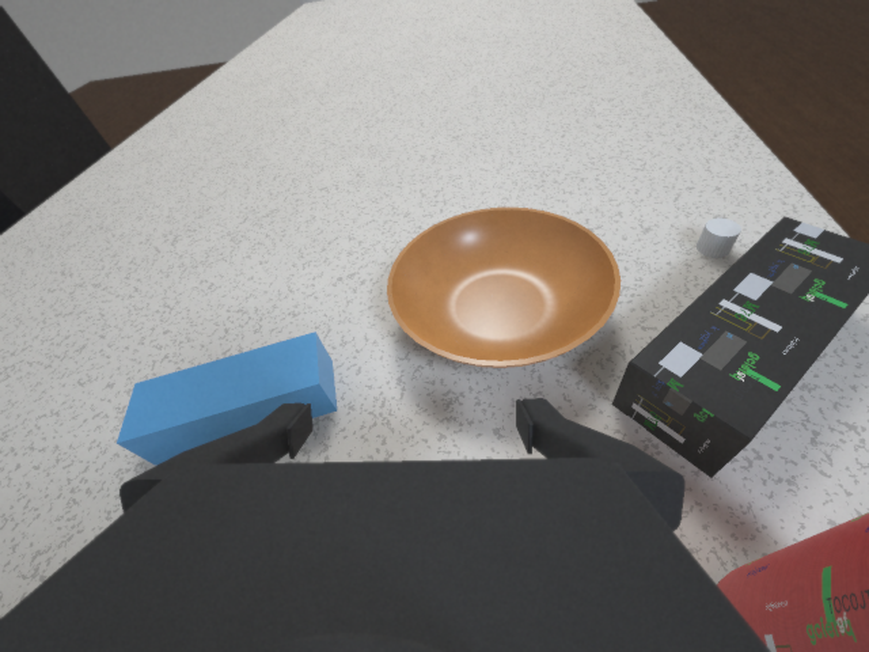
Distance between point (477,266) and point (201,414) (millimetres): 192 mm
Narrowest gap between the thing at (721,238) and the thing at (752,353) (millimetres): 17 mm
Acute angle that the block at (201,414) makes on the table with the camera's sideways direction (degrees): 15 deg
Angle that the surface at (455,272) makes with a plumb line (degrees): 61 deg
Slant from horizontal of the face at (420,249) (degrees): 59 deg
